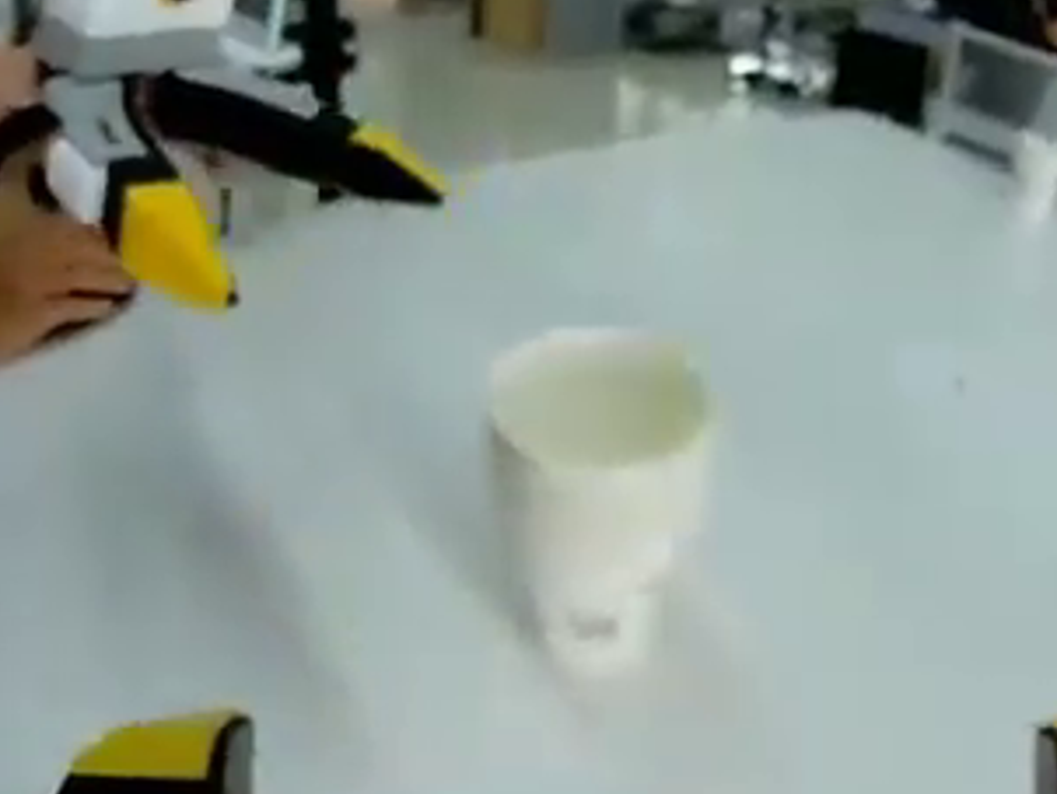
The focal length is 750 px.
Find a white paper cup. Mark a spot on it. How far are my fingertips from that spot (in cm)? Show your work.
Where the fingertips would meet: pixel (696, 707), depth ≈ 12.8 cm
White paper cup: pixel (603, 417), depth ≈ 22.9 cm
Forward = object depth − fingertip depth = 22.9 − 12.8 = 10.1 cm
Right of the fingertips ≈ -2.1 cm
Down from the fingertips ≈ -5.1 cm
Total distance = √(forward² + right² + down²) = √(10.1² + (-2.1)² + (-5.1)²) = 11.5 cm
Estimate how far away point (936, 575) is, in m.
0.325
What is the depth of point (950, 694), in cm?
27.1
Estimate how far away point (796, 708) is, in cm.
26.6
